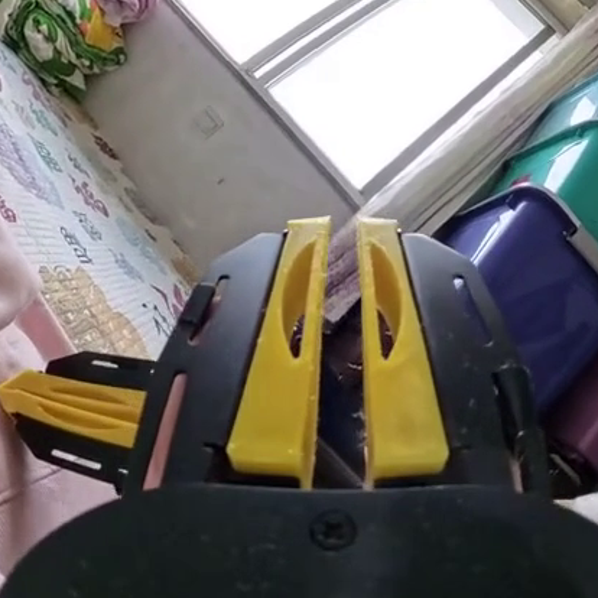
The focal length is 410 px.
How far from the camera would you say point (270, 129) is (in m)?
1.455

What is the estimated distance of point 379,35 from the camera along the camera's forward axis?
5.590ft

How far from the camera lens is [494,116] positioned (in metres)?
1.275

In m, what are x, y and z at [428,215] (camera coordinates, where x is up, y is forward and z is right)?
(0.262, 1.253, 0.420)

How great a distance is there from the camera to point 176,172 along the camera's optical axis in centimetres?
145.6

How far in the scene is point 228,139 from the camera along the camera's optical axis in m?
1.452

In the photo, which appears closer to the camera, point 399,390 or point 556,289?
point 399,390

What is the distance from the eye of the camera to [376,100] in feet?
5.583

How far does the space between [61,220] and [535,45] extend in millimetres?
2381

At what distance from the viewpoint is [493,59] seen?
5.612ft

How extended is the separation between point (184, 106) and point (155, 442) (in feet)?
5.333

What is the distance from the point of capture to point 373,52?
1.702 m

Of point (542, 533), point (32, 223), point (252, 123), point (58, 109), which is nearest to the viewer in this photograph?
point (542, 533)

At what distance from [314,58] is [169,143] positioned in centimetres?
82.7

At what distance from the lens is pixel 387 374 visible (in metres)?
0.079

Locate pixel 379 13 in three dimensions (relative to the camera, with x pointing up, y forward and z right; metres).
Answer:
(1.448, 1.703, 0.392)

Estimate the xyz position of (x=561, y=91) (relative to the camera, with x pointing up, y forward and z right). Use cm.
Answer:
(80.5, 127.2, 106.8)

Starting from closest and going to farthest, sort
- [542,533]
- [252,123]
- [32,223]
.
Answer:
[542,533]
[32,223]
[252,123]

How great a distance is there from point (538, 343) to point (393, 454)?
91.5 cm

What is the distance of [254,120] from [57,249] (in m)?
1.114

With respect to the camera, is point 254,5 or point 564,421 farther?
point 254,5

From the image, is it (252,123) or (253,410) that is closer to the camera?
(253,410)

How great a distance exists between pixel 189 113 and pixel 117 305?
3.638 ft
